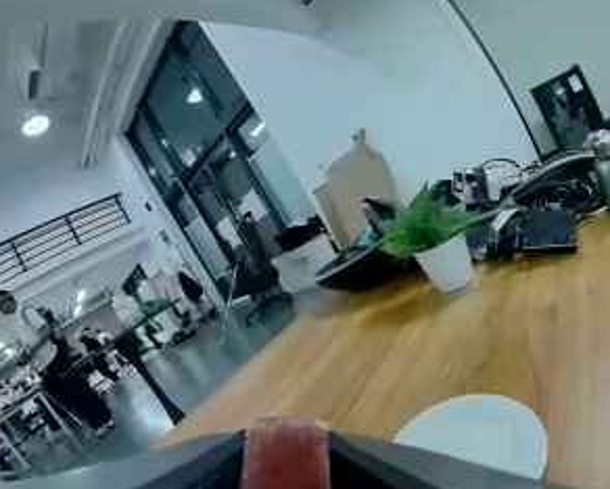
1. What's the straight distance from the spot at (500, 245) over to the spot at (260, 34)? In centimetres, please. Digits only.
371
2. What's the straight distance from the spot at (249, 107) over to the spot at (105, 44)? In centimetres, please. Digits only.
255
3. What's the straight distance from the spot at (228, 99) over to the spot at (99, 90)? In centimetres, please. Digits only.
240
4. please estimate depth for the spot at (500, 245)
In centimetres, please. Digits only.
55
5. Does the spot at (228, 99) appear closer to the camera than the spot at (260, 34) in this picture?
no
